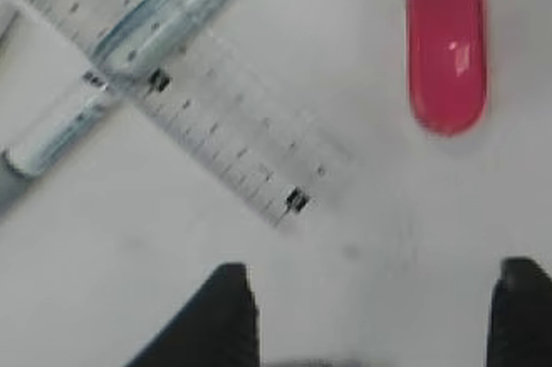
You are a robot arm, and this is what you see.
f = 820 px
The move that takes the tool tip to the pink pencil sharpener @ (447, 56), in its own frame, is 0.8 inches right, 0.2 inches up and 3.3 inches forward.
